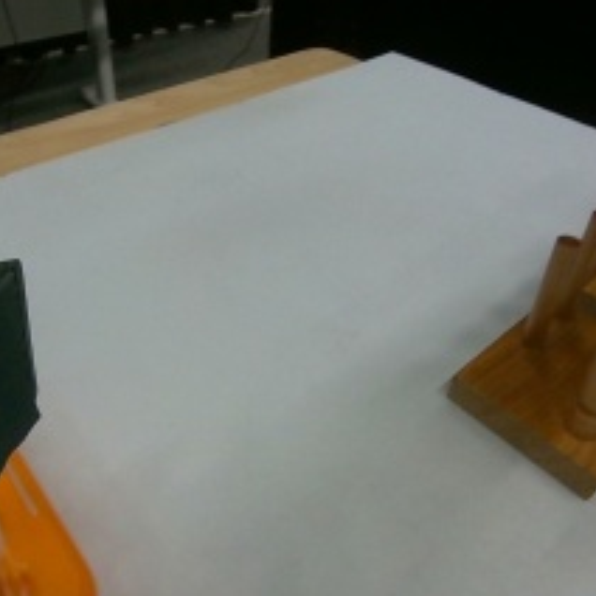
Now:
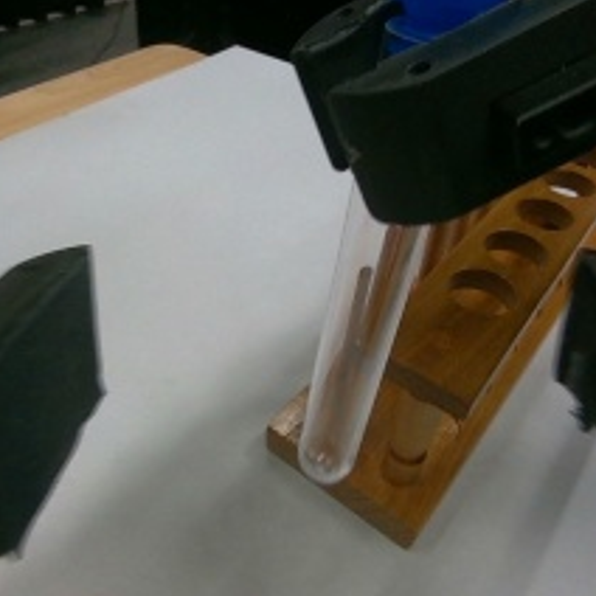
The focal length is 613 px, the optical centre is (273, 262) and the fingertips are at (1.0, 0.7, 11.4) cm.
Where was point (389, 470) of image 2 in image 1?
[575, 424]
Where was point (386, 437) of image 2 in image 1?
[572, 394]
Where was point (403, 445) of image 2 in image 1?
[591, 401]
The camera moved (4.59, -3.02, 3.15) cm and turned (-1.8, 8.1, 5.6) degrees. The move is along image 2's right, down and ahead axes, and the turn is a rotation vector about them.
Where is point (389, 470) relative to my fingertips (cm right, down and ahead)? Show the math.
Match in image 1: (575, 424)
Lens distortion: small
Without the rotation = (575, 424) rotated by (1.8, -8.1, -5.6) degrees = (484, 371)
Disparity in y = 371 - 470 = -99 px
Pixels from centre = 371 - 262 = 109 px
Depth = (focal length · move down - pixels from centre · move ahead) / disparity = (613 · (-3.02) - 109 · 3.15) / (-99) = (-1851.26 - 343.35) / (-99) = -2194.61 / (-99) = 22.2 cm
Right of the camera = (x - centre x) · depth / focal length = (389 - 273) · 22.2 / 613 = 4.2 cm
Down from the camera = (y - centre y) · depth / focal length = (470 - 262) · 22.2 / 613 = 7.5 cm
Offset = (right, down, depth) - fingertips = (4.2, 7.5, 22.2) - (1.0, 0.7, 11.4) = (3.2, 6.8, 10.8) cm
Would closing now pinch that exact spot? no
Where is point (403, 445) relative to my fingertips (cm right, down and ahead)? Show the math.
Match in image 1: (591, 401)
Lens distortion: small
Without the rotation = (591, 401) rotated by (1.8, -8.1, -5.6) degrees = (497, 348)
Disparity in y = 348 - 445 = -97 px
Pixels from centre = 348 - 262 = 86 px
Depth = (focal length · move down - pixels from centre · move ahead) / disparity = (613 · (-3.02) - 86 · 3.15) / (-97) = (-1851.26 - 270.9) / (-97) = -2122.16 / (-97) = 21.9 cm
Right of the camera = (x - centre x) · depth / focal length = (403 - 273) · 21.9 / 613 = 4.6 cm
Down from the camera = (y - centre y) · depth / focal length = (445 - 262) · 21.9 / 613 = 6.5 cm
Offset = (right, down, depth) - fingertips = (4.6, 6.5, 21.9) - (1.0, 0.7, 11.4) = (3.6, 5.8, 10.5) cm
Would closing now pinch that exact spot? no
